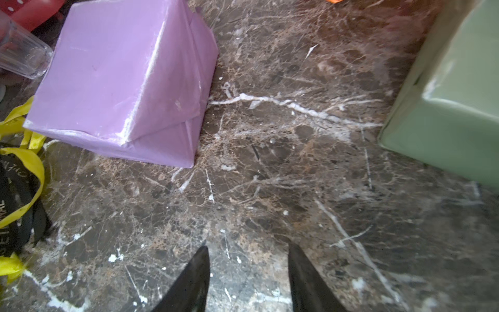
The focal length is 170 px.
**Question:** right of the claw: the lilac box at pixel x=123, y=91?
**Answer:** no

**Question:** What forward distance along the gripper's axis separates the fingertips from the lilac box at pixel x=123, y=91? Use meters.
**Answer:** 0.072

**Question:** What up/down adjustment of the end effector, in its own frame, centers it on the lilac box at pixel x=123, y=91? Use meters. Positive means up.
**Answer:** 0.069

